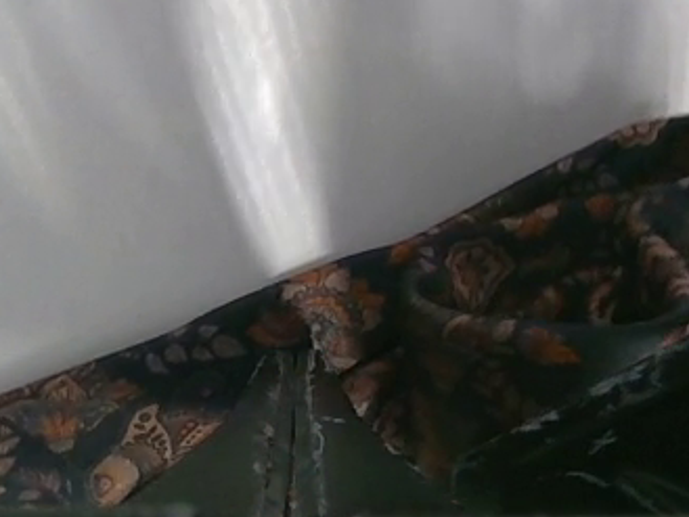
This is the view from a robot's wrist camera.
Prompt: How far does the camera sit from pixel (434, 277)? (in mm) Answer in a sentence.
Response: Measured from the camera, pixel (434, 277) is 143 millimetres away.

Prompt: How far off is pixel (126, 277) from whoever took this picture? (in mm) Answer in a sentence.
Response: From the lens, pixel (126, 277) is about 124 millimetres away.

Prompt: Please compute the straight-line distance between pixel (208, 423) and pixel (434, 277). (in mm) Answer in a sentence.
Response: Pixel (208, 423) and pixel (434, 277) sit about 47 millimetres from each other.

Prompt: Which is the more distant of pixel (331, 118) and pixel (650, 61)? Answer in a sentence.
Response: Checking pixel (331, 118) against pixel (650, 61), the farther from the camera turns out to be pixel (650, 61).

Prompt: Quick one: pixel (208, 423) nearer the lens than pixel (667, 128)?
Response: yep

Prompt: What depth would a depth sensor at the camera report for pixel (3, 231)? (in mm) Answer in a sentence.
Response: From the look of it, pixel (3, 231) is 112 millimetres from the camera.

